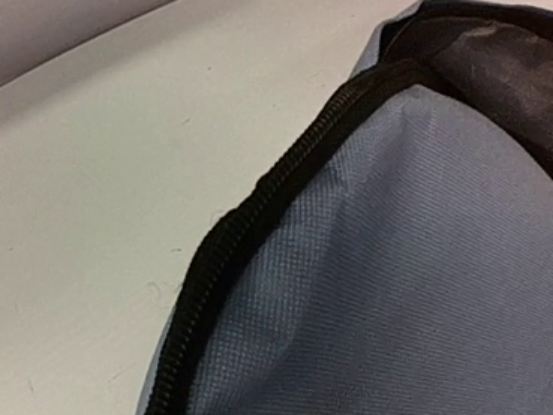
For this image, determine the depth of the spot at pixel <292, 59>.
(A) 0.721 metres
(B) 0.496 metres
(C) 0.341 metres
(C)

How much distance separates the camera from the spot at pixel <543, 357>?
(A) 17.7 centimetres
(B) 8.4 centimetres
(A)

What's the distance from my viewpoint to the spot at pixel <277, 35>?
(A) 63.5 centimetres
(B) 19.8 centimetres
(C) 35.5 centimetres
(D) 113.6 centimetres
(C)

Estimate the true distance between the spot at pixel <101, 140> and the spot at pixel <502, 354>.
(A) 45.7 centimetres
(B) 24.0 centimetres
(B)

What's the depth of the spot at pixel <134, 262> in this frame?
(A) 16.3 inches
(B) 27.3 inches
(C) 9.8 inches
(C)

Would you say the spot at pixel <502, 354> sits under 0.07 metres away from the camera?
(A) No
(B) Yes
(A)

